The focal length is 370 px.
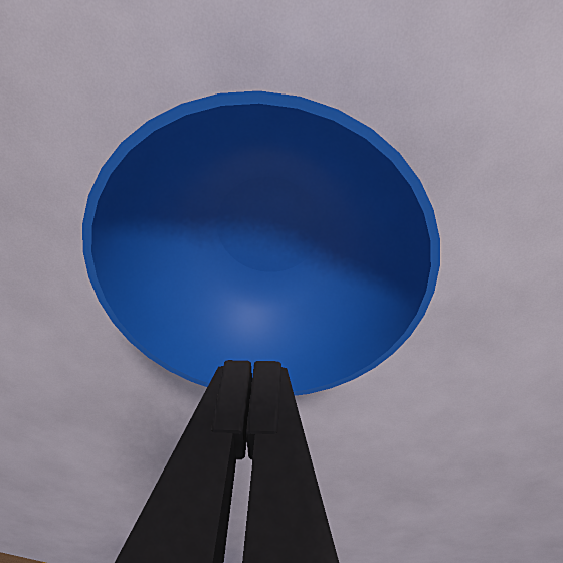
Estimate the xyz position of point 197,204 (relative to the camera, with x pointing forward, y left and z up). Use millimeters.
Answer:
(164, 37, 34)

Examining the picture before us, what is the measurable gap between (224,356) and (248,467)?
0.534 feet

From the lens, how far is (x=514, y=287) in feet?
0.619

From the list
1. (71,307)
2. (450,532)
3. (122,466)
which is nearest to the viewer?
(71,307)

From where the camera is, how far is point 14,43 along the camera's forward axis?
0.137m

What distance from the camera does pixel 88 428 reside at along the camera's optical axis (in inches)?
10.68

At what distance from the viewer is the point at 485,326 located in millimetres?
204

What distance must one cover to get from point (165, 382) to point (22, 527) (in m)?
0.288

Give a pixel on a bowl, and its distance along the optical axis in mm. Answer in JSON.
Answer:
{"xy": [261, 239], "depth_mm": 174}

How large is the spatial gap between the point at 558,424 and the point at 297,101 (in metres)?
0.277

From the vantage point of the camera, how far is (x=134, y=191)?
0.447ft

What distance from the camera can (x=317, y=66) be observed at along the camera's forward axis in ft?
0.450

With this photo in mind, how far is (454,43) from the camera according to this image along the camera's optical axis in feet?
0.432

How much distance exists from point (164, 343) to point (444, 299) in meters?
0.142

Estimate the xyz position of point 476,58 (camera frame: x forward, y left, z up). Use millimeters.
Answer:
(134, -70, 81)

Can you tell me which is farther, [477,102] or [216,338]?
[216,338]

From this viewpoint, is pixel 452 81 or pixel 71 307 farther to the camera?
pixel 71 307

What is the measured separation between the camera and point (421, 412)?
24.7 centimetres
